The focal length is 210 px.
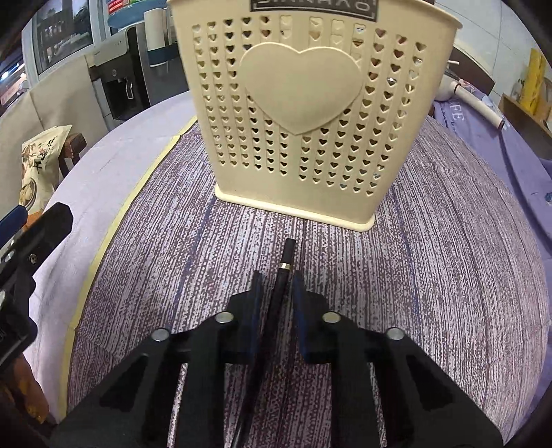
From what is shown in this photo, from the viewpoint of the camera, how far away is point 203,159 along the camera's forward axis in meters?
0.20

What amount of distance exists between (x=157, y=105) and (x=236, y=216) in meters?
0.35

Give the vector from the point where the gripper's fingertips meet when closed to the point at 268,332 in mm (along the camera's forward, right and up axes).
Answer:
(-20, -5, -26)

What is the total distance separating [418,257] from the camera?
137 millimetres

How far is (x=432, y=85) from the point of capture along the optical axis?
0.197 feet

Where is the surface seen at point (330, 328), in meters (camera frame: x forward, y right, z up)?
(0.070, 0.020, -0.039)

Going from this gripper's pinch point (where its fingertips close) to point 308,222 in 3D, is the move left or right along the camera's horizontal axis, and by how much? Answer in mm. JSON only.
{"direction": "right", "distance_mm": 24}

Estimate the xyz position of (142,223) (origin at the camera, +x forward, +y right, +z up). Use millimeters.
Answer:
(156, -114, -1)

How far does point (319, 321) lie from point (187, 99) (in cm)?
40.7

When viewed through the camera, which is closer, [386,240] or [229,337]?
[229,337]

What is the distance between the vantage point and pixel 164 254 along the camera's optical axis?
14.0 cm

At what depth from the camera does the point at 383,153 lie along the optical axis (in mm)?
100

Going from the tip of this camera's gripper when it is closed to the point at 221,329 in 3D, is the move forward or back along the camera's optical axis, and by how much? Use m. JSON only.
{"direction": "back", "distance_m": 0.060}

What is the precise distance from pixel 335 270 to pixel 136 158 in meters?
0.25

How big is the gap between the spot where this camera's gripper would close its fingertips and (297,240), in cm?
3.4

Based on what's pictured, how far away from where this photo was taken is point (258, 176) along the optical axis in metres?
0.14

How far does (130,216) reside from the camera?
0.524 ft

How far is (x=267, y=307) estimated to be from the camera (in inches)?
4.69

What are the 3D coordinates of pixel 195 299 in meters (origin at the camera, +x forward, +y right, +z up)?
(0.121, -0.050, -0.048)

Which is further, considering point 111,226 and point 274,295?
point 111,226

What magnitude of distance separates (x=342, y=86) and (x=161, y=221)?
0.16 m

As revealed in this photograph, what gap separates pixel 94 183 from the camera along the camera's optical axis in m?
0.19

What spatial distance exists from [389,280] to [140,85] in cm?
89.7

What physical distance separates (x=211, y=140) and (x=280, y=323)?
0.12m

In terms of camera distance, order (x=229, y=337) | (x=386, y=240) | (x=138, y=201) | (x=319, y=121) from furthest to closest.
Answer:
1. (x=138, y=201)
2. (x=386, y=240)
3. (x=319, y=121)
4. (x=229, y=337)

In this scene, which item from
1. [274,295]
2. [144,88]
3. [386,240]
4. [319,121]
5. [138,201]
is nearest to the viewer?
[319,121]
